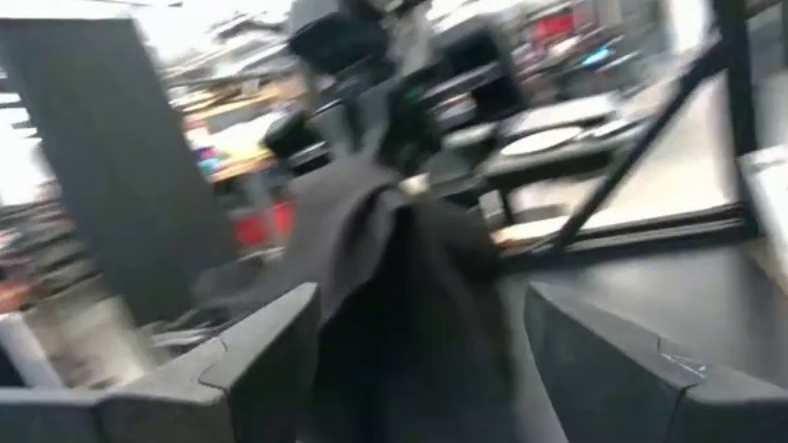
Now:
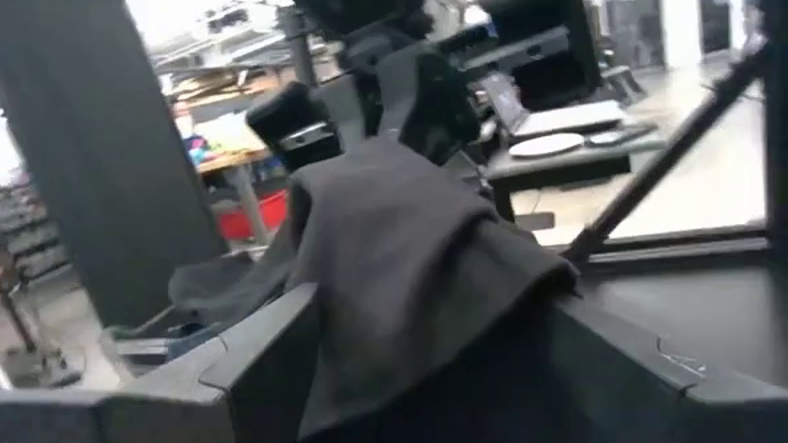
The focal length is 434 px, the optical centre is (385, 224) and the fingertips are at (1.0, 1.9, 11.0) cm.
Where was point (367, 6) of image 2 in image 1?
[349, 51]
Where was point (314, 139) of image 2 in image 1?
[315, 155]
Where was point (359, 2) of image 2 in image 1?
[342, 49]
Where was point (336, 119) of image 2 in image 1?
[331, 140]
